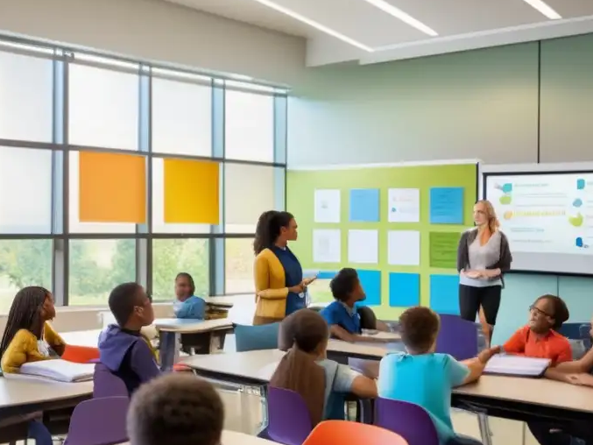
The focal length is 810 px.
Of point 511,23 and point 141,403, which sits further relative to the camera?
point 511,23

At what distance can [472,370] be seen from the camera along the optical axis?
3770 mm

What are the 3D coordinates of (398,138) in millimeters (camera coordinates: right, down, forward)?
(1140, -939, 9281)

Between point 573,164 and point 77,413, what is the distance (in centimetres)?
613

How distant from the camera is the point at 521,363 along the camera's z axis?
4.15 m

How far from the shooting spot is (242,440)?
2.59m

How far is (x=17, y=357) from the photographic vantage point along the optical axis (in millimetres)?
3929

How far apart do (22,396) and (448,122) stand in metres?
6.45

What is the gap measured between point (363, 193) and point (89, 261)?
3197 millimetres

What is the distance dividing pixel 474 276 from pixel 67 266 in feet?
13.1

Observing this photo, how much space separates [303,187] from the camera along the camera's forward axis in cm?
1000

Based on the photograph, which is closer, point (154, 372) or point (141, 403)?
point (141, 403)

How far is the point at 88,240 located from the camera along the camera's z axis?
8252 millimetres

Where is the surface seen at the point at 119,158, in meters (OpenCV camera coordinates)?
(-1.87, -0.68, 8.48)

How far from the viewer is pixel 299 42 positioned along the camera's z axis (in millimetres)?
10193

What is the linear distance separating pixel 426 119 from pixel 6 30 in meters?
4.46

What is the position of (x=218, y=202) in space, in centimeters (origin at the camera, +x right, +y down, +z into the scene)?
(-92, -23, 950)

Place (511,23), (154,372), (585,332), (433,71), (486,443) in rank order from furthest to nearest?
1. (433,71)
2. (511,23)
3. (585,332)
4. (486,443)
5. (154,372)

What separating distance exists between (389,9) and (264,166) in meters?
3.21

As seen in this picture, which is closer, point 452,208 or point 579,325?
point 579,325

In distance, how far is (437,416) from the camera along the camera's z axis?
352 centimetres

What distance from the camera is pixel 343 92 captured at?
984cm

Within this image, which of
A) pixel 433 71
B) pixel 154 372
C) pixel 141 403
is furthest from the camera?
pixel 433 71
